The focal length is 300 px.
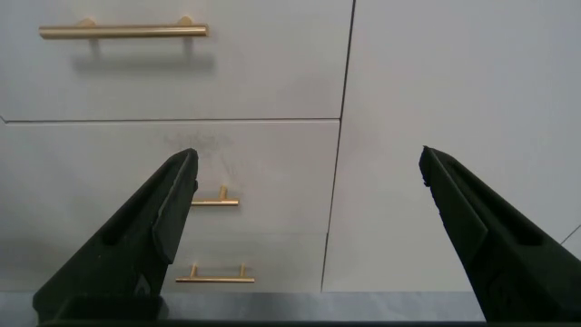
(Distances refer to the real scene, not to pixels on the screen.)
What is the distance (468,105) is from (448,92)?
0.106 ft

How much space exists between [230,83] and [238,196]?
17.6 cm

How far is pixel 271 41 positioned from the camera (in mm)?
271

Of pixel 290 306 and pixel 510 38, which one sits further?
pixel 290 306

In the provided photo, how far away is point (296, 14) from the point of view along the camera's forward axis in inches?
10.04

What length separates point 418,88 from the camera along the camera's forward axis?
30.3cm

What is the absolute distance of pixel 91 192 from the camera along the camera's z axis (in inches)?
16.39

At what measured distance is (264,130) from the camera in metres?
0.34

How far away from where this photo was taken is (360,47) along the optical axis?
0.27m

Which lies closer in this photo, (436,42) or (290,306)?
(436,42)

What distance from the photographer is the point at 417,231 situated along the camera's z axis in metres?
0.48

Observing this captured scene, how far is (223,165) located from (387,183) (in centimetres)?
22.0

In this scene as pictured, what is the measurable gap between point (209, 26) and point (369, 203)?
31.3 centimetres

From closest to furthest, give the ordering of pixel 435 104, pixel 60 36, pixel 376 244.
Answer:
pixel 60 36, pixel 435 104, pixel 376 244

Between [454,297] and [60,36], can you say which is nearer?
[60,36]

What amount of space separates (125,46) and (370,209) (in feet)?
1.21

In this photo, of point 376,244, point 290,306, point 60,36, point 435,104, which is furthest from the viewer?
point 290,306

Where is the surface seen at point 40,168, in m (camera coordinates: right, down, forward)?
(-0.324, 0.007, 0.386)

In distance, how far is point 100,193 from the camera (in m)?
0.42

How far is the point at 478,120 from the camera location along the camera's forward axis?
33.0 centimetres

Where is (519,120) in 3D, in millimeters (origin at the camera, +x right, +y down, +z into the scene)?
(260, -48, 329)

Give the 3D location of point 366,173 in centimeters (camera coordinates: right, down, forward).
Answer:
(10.2, 1.5, 39.0)

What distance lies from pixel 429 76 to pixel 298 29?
0.457 ft
